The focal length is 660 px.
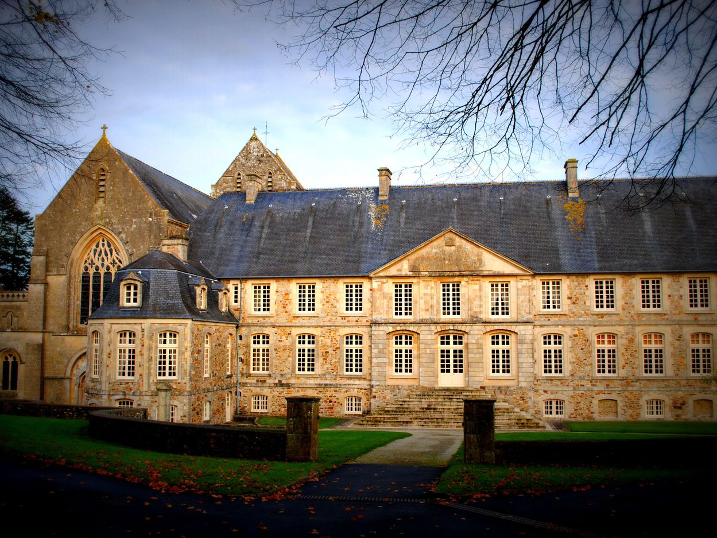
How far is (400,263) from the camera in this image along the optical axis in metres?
32.1

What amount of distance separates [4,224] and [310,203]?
26211 mm

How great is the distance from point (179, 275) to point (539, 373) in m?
17.2

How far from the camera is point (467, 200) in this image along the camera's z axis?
116ft

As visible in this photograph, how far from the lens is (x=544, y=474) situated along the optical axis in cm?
1436

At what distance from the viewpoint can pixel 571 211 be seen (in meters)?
33.5

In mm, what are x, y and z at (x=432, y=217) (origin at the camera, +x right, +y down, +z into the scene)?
(3893, -2687, 34853)

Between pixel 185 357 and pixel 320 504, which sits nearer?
pixel 320 504

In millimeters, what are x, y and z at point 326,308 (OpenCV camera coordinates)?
(-1572, 1942, 32923)

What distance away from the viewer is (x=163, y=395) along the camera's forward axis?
89.5 ft

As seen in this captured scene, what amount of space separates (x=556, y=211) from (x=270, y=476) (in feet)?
80.6

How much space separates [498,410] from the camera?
29.0m

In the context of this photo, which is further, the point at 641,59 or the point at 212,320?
the point at 212,320

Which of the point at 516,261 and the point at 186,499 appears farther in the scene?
the point at 516,261

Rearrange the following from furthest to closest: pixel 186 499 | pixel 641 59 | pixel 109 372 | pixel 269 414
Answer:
pixel 269 414, pixel 109 372, pixel 186 499, pixel 641 59

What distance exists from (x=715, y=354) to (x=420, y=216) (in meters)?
15.3

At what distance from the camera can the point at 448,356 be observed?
31685 mm

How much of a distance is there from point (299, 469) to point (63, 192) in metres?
25.7

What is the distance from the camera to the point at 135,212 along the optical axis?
3351 cm

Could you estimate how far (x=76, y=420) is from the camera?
74.8 ft

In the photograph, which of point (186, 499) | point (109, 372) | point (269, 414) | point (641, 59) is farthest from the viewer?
point (269, 414)

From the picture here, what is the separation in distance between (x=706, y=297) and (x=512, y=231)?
9.27 metres

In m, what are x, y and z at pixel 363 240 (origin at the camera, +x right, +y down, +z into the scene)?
(0.27, -1.49, 34.32)
